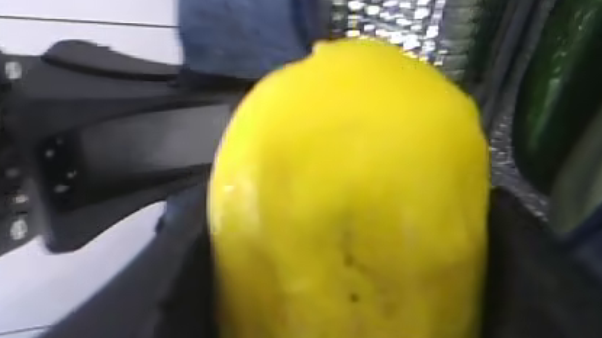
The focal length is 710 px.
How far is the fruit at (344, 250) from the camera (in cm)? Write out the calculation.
Physical size ≈ 4.0 cm
Endpoints: (212, 250), (488, 250)
Apparent size = 488 - 212 = 276 px
Distance = focal length × physical size / apparent size = 710 × 4.0 / 276 = 10.3 cm
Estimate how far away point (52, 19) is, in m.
0.575
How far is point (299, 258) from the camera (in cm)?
9.5
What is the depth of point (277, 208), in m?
0.094
